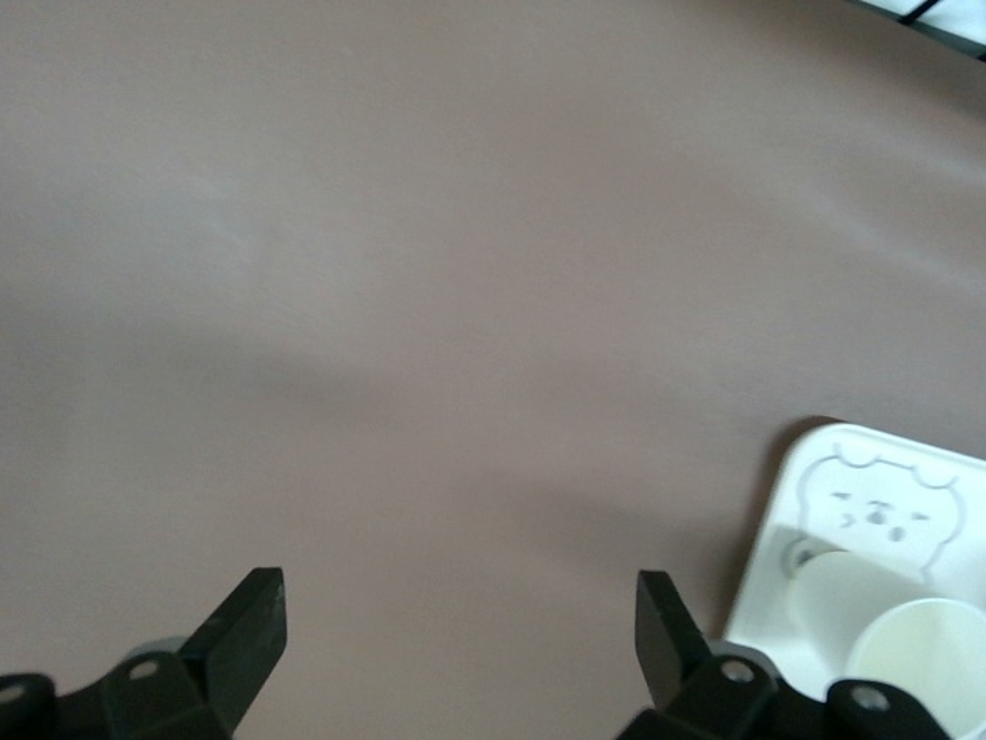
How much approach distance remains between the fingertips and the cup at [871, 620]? 0.117 metres
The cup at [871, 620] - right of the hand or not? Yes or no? Yes
